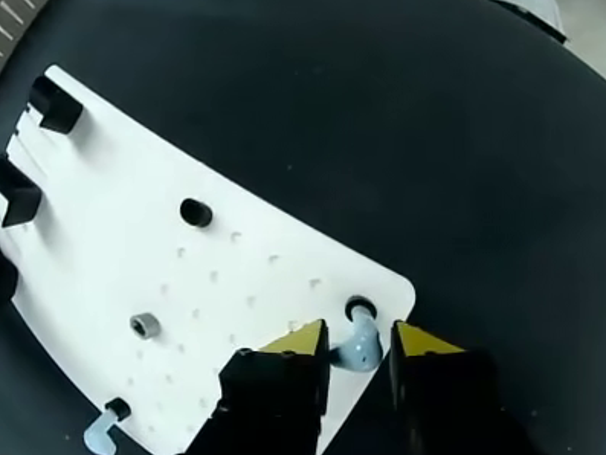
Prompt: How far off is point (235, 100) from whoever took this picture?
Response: 15.3 centimetres

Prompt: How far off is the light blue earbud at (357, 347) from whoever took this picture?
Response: 9.3 centimetres

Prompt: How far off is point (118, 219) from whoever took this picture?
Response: 14.8 centimetres

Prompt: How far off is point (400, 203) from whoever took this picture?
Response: 13.8 centimetres

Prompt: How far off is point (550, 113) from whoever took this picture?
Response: 13.1 centimetres

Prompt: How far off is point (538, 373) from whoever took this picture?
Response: 12.0 centimetres

